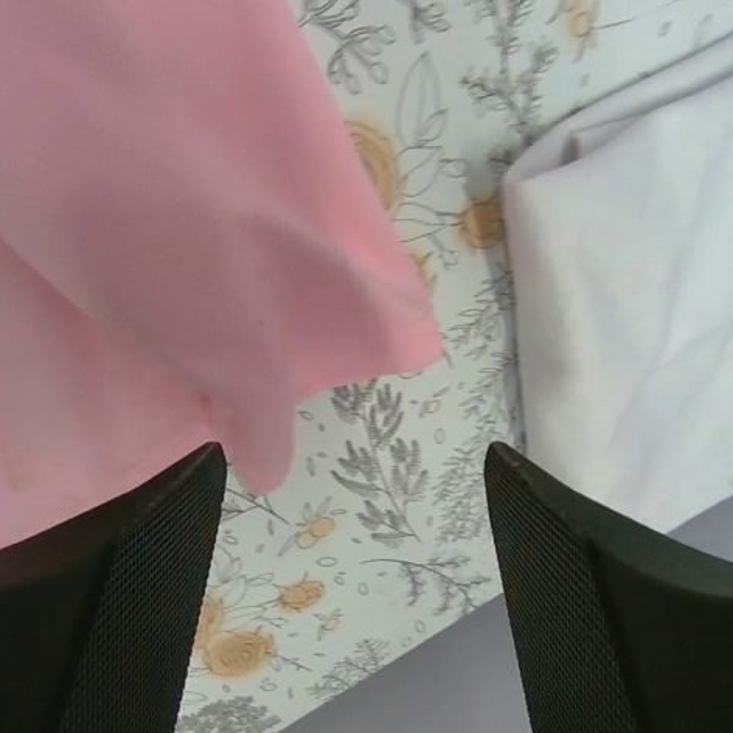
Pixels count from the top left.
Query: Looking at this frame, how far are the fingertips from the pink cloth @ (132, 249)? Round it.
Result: The gap is 8 cm.
